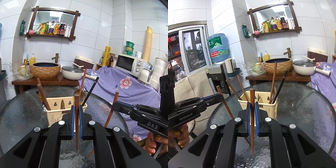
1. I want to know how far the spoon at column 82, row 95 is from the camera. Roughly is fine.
roughly 289 mm
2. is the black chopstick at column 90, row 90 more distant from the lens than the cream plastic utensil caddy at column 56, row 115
yes
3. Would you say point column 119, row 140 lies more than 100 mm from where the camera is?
no
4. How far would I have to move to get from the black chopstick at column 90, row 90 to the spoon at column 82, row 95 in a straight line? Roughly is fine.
roughly 36 mm
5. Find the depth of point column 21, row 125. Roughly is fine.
roughly 246 mm
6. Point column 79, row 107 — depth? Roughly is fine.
roughly 113 mm
